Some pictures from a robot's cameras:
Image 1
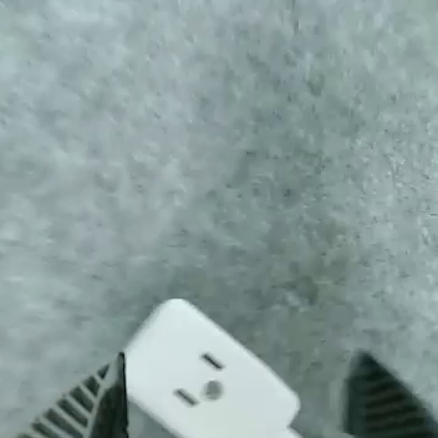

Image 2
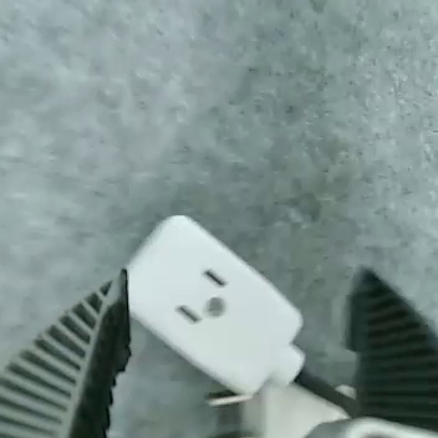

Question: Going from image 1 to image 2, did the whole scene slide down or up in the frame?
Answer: up

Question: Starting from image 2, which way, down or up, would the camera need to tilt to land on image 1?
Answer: up

